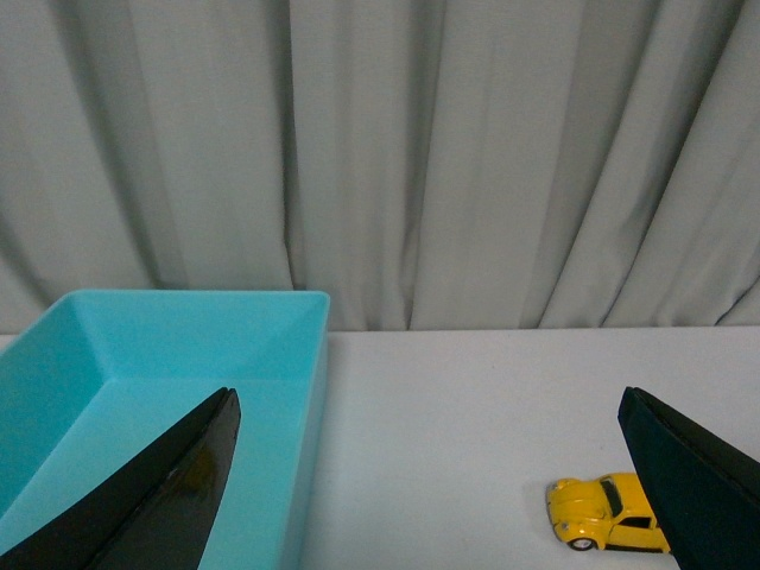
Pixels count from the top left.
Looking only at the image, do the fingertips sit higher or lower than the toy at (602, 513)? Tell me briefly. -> In the image, the fingertips appear higher than the toy at (602, 513).
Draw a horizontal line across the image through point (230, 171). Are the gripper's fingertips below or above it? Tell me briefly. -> In the image, the gripper's fingertips are below point (230, 171).
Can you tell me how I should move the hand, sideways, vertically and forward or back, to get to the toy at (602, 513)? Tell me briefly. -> 142 mm right, 220 mm down and 123 mm forward in the gripper frame.
